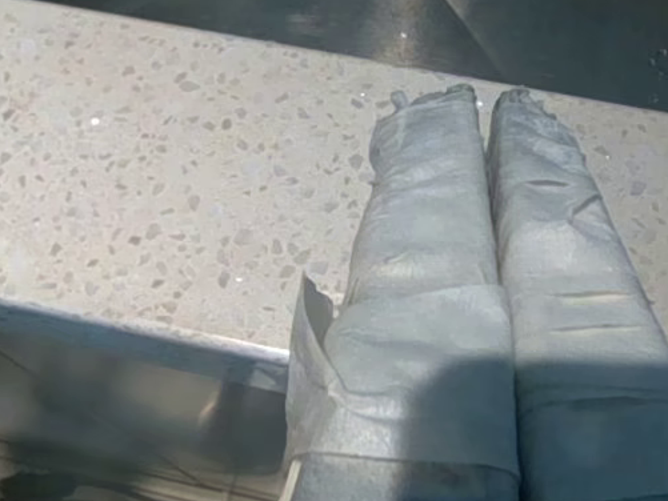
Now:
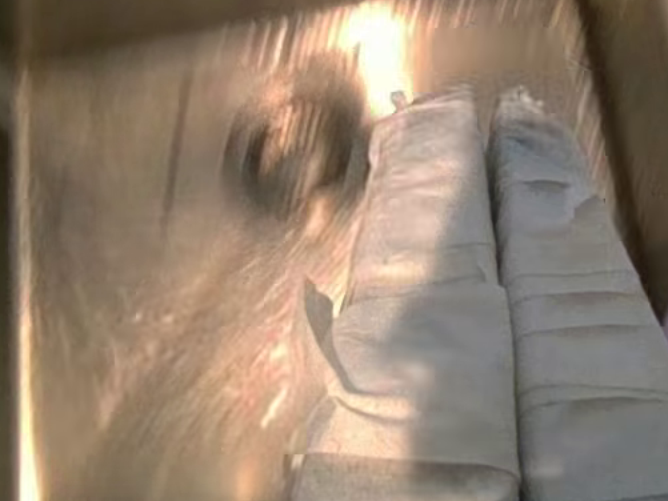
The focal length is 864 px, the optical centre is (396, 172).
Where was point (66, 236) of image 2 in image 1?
out of view
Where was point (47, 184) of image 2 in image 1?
out of view
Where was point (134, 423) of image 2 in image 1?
hidden
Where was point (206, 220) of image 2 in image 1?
out of view
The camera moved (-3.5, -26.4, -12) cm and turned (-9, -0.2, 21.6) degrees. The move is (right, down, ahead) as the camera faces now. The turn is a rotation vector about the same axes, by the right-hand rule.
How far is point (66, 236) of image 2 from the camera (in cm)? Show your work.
In image 1: out of view, so can't triangulate
Depth ≈ 71.5 cm
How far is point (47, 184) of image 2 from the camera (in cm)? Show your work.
In image 1: out of view, so can't triangulate
Depth ≈ 72.9 cm
